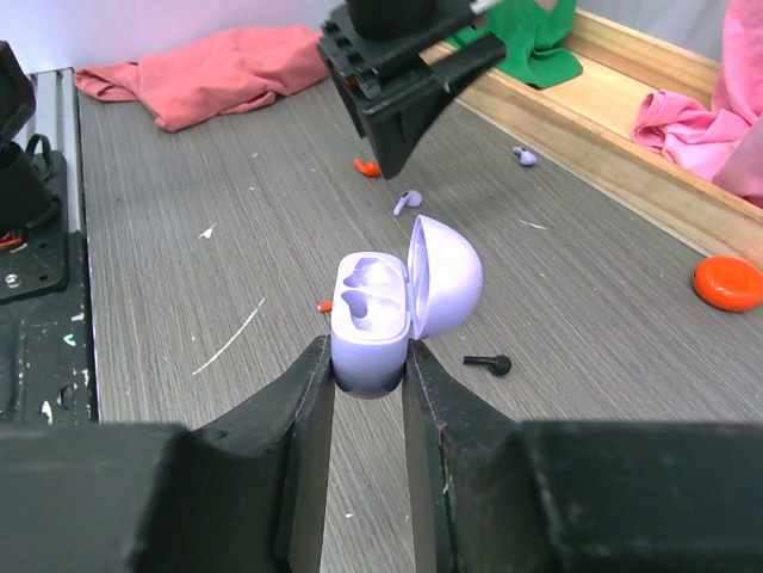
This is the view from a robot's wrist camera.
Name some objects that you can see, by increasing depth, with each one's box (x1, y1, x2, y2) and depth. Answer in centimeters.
1. black earbud: [463, 355, 513, 377], 31.9 cm
2. wooden tray: [460, 11, 763, 269], 44.0 cm
3. lavender earbud: [513, 147, 538, 167], 47.3 cm
4. pink cloth: [633, 0, 763, 204], 47.7 cm
5. pink cloth: [75, 26, 328, 133], 53.1 cm
6. green cloth: [449, 0, 583, 88], 60.5 cm

